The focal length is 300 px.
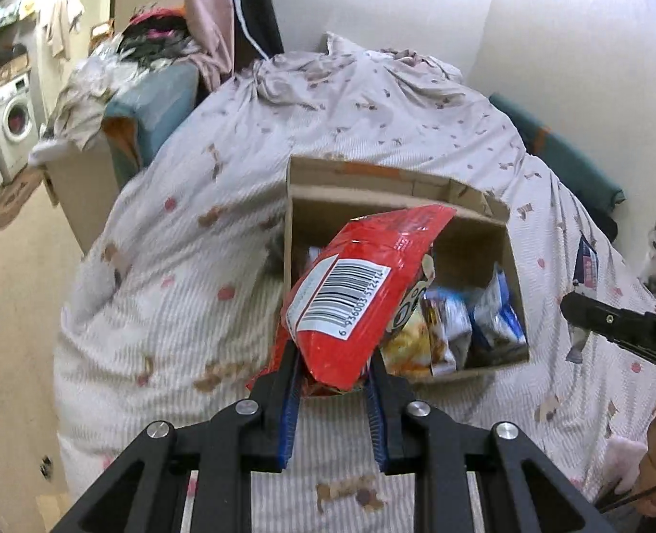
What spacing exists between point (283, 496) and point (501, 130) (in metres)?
1.276

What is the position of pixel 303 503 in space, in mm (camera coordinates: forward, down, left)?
(215, 225, 24)

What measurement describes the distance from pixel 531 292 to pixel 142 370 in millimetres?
615

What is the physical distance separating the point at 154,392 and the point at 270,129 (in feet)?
2.281

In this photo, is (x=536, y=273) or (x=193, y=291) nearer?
(x=193, y=291)

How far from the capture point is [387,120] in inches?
34.20

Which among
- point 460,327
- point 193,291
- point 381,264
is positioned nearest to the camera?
point 381,264

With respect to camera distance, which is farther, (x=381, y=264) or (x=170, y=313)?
(x=170, y=313)

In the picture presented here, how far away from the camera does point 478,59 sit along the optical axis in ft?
4.344

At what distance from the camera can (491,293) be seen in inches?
11.94

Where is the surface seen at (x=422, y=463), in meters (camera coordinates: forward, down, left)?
(0.059, 0.049, -0.024)

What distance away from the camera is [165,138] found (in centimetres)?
45.7

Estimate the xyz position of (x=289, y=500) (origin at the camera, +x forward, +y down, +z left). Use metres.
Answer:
(0.215, 0.222, 0.038)

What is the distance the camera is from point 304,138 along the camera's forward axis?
0.666 m

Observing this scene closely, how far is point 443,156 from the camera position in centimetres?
71.9

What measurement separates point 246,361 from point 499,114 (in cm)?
135.5

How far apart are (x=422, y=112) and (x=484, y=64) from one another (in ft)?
2.773

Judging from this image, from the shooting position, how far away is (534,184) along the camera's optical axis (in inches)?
26.82

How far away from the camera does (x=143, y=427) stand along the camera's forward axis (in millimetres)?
224

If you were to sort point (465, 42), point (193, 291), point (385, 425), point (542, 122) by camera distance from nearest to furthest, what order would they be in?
point (385, 425) → point (193, 291) → point (542, 122) → point (465, 42)

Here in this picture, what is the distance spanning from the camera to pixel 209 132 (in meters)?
0.531

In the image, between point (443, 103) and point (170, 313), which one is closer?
point (170, 313)

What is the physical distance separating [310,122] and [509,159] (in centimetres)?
64.7
